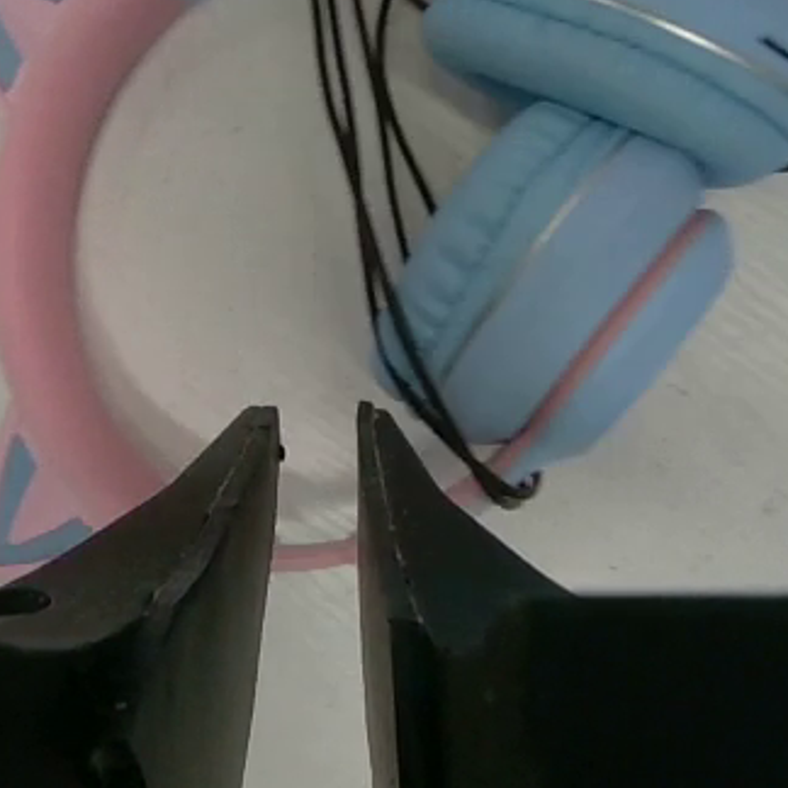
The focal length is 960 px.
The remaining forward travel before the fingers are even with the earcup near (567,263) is 4 centimetres.
